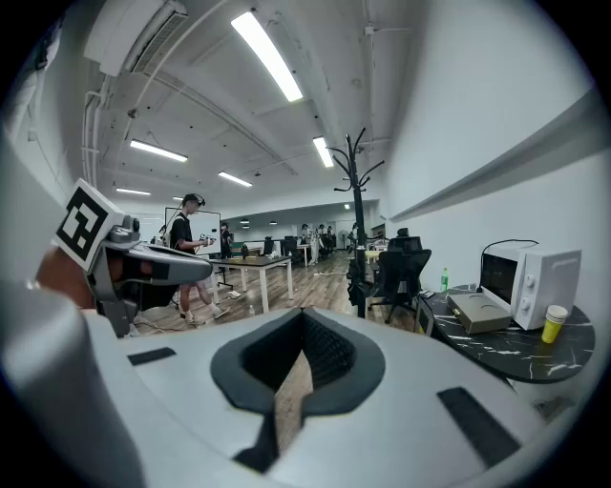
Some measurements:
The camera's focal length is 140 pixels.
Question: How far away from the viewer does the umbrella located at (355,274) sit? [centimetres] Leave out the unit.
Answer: 81

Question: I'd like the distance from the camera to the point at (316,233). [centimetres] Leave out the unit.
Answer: 521

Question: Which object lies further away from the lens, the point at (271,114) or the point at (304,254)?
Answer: point at (304,254)

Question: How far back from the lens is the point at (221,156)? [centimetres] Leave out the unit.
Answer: 353

